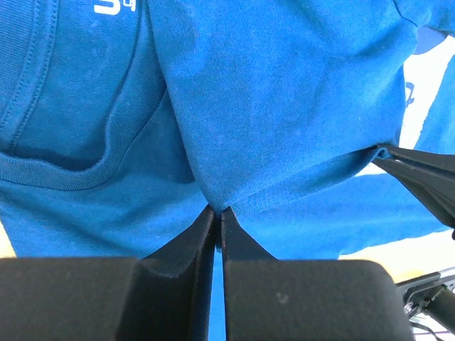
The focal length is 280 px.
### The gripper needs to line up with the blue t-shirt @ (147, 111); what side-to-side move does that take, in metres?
The side offset from the fingertips to the blue t-shirt @ (147, 111) works out to 0.039 metres to the left.

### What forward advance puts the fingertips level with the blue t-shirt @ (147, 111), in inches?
Along the tool axis, the blue t-shirt @ (147, 111) sits beyond the tool tip by 1.8 inches.

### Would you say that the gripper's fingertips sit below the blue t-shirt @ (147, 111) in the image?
Yes.

